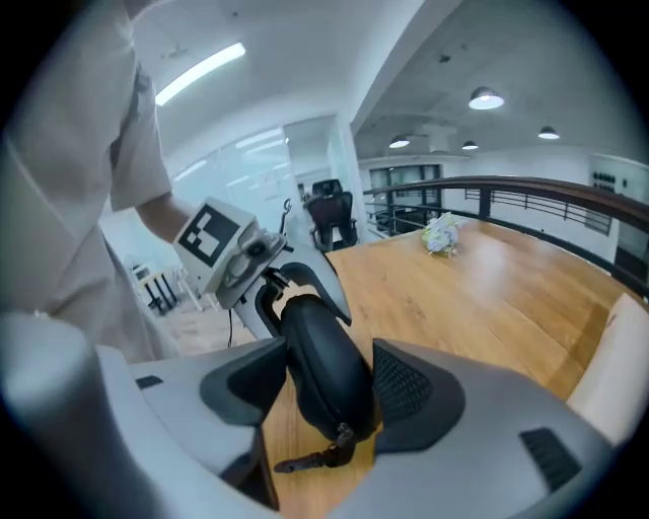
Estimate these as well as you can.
**Which is closer: the spot at pixel (419, 351), the spot at pixel (253, 317)?**
spot at pixel (419, 351)

**Which is closer: the case at pixel (322, 356), the spot at pixel (422, 151)?**
case at pixel (322, 356)

**Which is closer: the spot at pixel (378, 177), the spot at pixel (360, 297)?**
spot at pixel (360, 297)

**What's the straight distance from the spot at pixel (253, 317) over to the spot at pixel (411, 138), in feet? Leave out the unit.**
18

